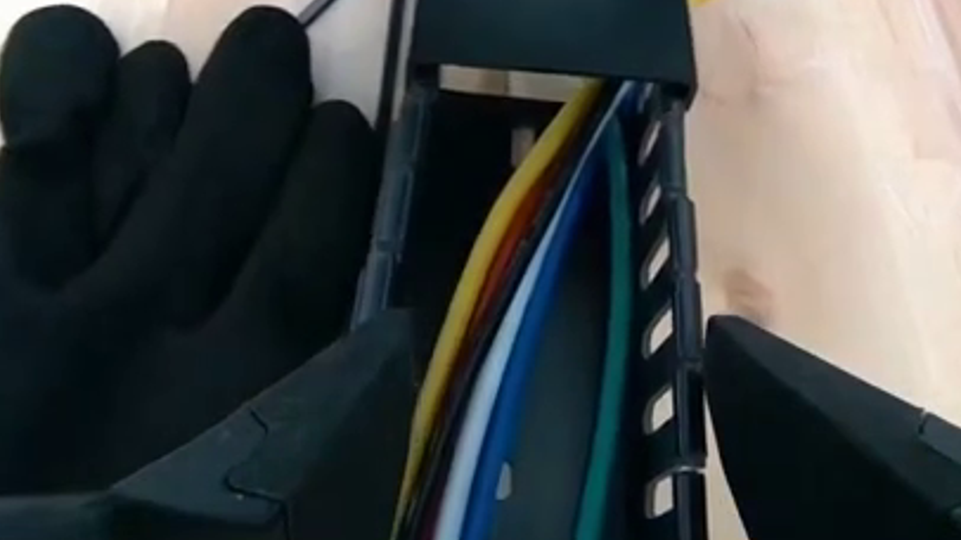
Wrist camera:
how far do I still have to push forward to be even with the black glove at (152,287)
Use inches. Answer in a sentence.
The gripper's remaining advance to be level with the black glove at (152,287) is 1.3 in.
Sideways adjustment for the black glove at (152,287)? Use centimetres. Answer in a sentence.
The left/right displacement of the black glove at (152,287) relative to the tool tip is 7.4 cm to the left.
